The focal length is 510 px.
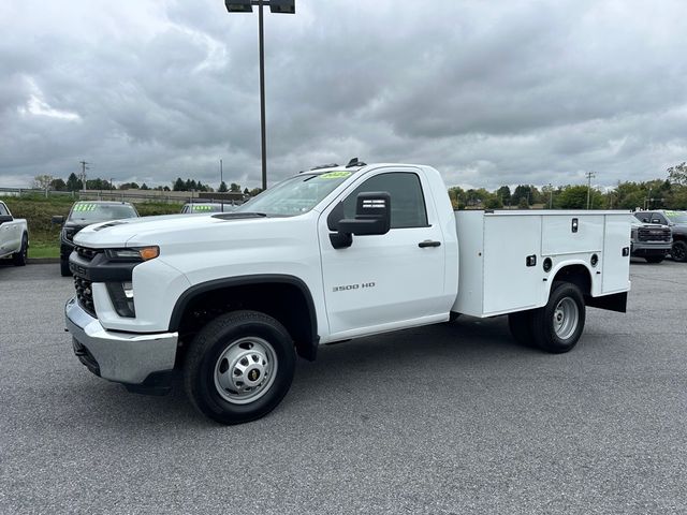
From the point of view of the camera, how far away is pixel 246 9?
518 inches

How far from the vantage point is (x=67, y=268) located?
11414 mm

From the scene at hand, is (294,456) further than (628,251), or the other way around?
(628,251)

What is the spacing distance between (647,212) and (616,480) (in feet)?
60.6

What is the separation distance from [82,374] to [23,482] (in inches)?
76.0

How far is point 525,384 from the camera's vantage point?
4.65 m

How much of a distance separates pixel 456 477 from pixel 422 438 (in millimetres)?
528

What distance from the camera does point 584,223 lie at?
18.6ft

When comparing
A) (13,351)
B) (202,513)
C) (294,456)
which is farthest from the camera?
(13,351)

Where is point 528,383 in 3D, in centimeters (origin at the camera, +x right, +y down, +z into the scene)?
(170, 116, 468)

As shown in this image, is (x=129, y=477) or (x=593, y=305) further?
(x=593, y=305)

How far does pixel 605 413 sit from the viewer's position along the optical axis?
3.98 m

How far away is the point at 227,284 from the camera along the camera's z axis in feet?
11.7

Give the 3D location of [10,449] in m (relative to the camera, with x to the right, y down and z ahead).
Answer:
(-2.20, 1.26, 3.36)

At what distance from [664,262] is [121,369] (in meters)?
19.1

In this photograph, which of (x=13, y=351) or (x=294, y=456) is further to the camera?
(x=13, y=351)

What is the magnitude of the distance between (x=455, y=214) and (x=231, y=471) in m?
3.18

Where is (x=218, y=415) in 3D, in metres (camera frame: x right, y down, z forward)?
(-0.90, 1.13, 3.65)

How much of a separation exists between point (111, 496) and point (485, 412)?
2685mm

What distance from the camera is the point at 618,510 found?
8.95 ft

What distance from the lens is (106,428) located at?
3.69 meters

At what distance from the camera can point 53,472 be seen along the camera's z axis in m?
3.08

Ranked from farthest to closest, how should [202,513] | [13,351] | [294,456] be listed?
[13,351] > [294,456] > [202,513]
